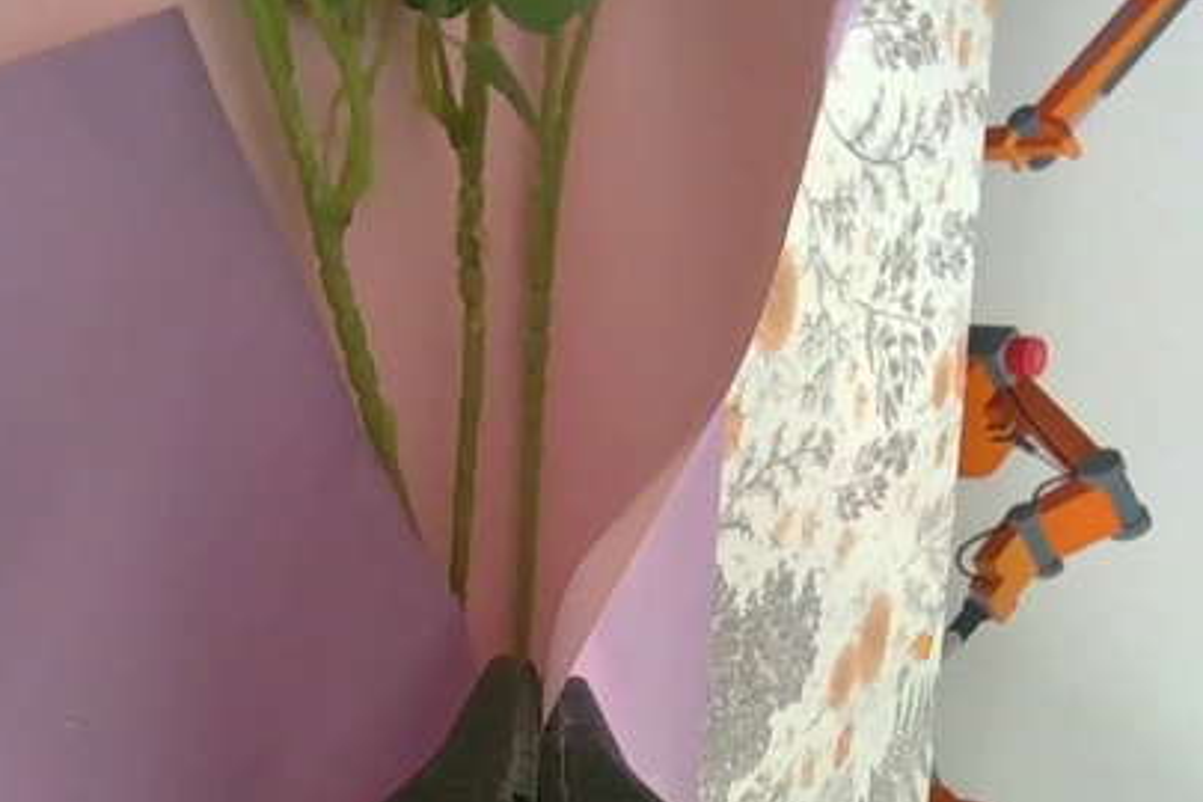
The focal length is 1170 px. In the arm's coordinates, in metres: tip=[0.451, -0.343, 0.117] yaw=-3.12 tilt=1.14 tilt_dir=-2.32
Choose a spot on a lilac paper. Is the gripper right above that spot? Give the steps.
Lilac paper: at (10, 571)
Spot straight below the gripper: (138, 615)
Offset right in the image ≈ -0.021 m
Offset up in the image ≈ 0.010 m
Image right, in the arm's axes = (cos(yaw), sin(yaw)) = (cos(-3.12), sin(-3.12)) = (-1.000, -0.022)
Image up, in the arm's axes = (-sin(yaw), cos(yaw)) = (0.022, -1.000)
Move = offset right · image right + offset up · image up = -0.021 · (-1.000, -0.022) + 0.010 · (0.022, -1.000) = (0.021, -0.010) m
Target = tip + move = (0.451, -0.343) + (0.021, -0.010) = (0.472, -0.353) m
Distance to move = √(0.021² + (-0.010)²) = 0.023 m
Lined up (within 0.02 m)? 0.023 ≥ 0.02, so no
